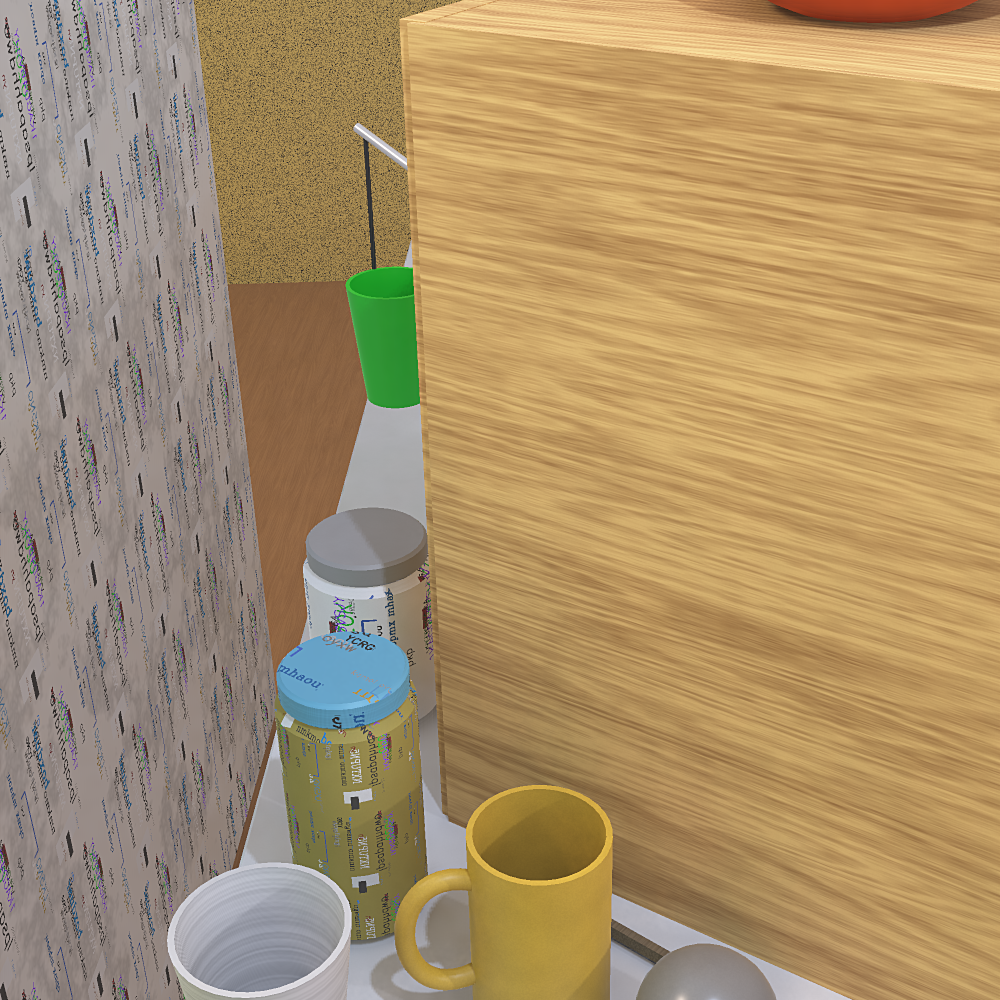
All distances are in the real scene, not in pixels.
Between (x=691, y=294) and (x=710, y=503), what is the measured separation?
0.315 ft

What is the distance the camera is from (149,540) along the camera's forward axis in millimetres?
1532

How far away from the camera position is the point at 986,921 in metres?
0.658

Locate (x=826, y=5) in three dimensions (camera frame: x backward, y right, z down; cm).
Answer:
(-59.2, 13.2, -19.9)

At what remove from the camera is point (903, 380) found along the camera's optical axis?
57.0cm

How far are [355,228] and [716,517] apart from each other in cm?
319.6

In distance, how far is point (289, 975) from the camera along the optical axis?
0.697m

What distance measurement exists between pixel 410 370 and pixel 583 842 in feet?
1.623

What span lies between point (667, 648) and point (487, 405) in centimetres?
14.3

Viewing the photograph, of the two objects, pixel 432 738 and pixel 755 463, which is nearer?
pixel 755 463

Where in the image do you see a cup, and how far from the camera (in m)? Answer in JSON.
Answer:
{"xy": [386, 334], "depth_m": 1.093}

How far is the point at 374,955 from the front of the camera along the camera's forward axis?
0.758m

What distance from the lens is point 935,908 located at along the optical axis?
26.43 inches

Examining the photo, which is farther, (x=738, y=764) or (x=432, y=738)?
(x=432, y=738)

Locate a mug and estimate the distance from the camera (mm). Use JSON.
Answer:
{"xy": [522, 916], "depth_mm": 659}

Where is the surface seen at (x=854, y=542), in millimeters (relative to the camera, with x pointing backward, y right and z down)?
(-613, 148, 18)

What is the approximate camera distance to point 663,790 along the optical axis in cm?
73.8

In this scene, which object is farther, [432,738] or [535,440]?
[432,738]

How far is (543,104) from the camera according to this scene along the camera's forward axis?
609 mm
